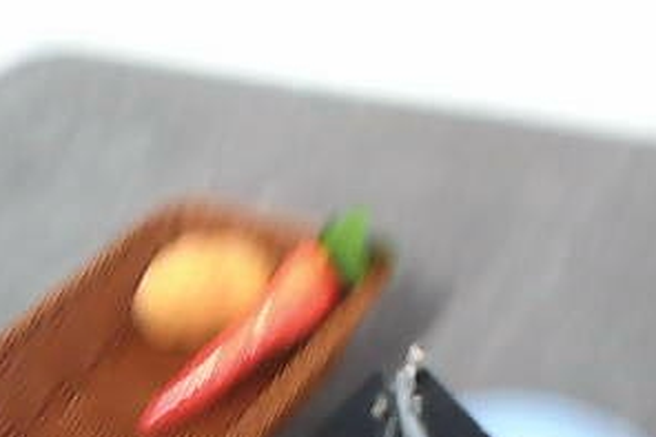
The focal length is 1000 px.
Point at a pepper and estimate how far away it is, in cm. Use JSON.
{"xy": [329, 260], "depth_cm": 62.5}
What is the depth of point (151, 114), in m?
0.990
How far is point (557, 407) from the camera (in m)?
0.605
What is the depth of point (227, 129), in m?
0.947
